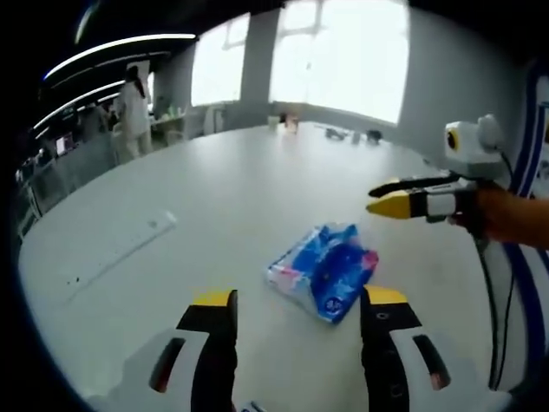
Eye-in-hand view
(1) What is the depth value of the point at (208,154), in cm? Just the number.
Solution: 61.8
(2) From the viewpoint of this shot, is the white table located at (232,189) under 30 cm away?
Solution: no
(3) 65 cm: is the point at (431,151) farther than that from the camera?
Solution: yes
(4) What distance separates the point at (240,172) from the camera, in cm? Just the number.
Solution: 48.6
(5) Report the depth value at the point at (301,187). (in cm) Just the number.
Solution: 42.3
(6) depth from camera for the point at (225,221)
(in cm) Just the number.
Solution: 30.7
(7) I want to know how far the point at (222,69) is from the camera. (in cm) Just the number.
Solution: 258.2
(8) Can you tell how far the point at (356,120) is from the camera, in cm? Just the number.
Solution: 177.3
